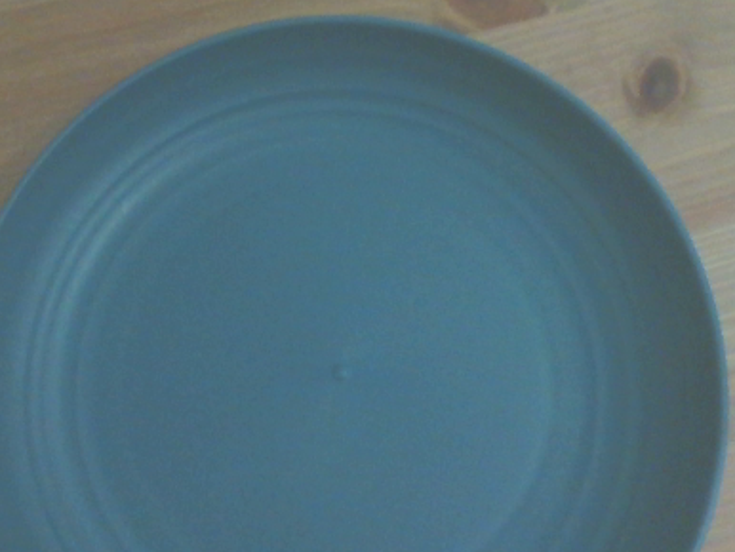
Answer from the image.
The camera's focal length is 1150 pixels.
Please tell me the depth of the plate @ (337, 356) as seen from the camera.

32.1 cm

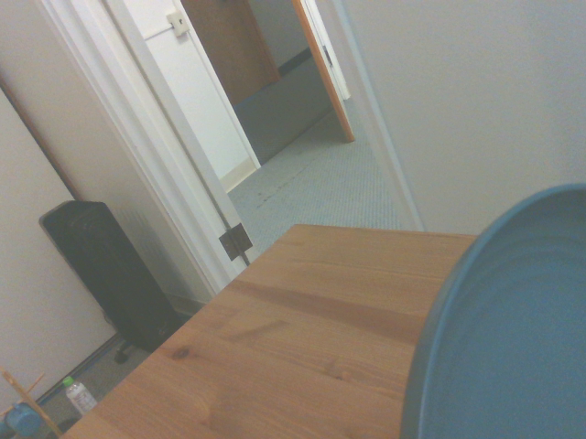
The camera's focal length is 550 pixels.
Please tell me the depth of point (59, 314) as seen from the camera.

245.8 cm

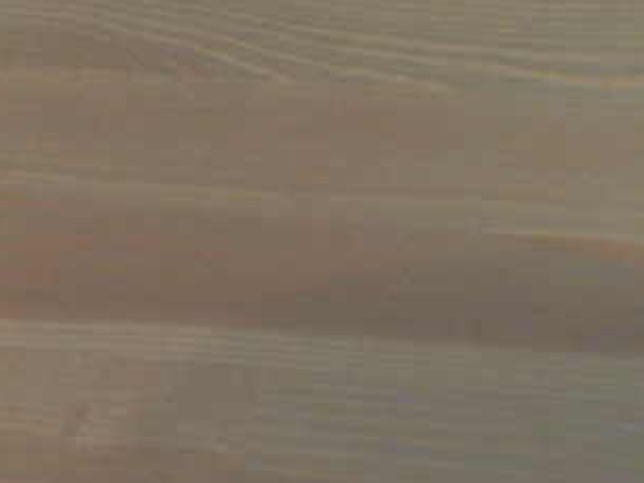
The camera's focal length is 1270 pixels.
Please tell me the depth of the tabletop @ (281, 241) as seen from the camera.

37.2 cm

